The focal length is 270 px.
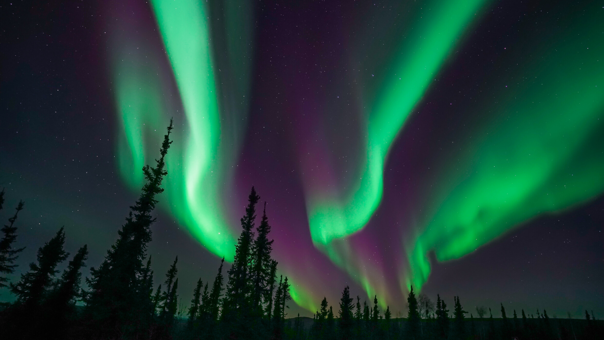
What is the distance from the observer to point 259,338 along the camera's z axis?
25.1 meters

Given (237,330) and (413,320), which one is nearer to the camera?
(237,330)

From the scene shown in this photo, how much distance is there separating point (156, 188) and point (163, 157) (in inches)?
127

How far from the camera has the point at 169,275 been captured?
183 feet

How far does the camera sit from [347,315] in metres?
47.5

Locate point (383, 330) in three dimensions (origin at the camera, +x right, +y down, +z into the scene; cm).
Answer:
(2419, 4765, 7969)

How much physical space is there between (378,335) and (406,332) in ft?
26.6

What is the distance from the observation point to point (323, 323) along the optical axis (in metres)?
61.9

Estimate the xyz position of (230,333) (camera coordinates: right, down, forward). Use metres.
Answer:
(-6.68, 15.32, 25.09)

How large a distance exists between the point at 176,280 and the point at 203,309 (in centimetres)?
1357

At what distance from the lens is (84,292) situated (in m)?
25.9

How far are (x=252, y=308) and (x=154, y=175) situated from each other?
17.6 m

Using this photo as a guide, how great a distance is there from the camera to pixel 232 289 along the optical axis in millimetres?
30750

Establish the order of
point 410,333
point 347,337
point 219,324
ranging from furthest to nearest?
point 410,333, point 347,337, point 219,324

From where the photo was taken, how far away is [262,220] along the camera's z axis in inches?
1476

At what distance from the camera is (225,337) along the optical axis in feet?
85.1

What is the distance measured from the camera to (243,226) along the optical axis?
35.0m

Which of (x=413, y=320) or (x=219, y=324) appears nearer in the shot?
(x=219, y=324)

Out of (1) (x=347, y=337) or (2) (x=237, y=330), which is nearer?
(2) (x=237, y=330)

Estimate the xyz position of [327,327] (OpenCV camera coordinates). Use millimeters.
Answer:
(5242, 32146, 54594)

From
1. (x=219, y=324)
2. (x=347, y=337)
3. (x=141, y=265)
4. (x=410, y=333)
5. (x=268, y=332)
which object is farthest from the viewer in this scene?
(x=410, y=333)

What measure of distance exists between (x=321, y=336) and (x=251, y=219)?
47149mm

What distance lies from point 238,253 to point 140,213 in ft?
40.8
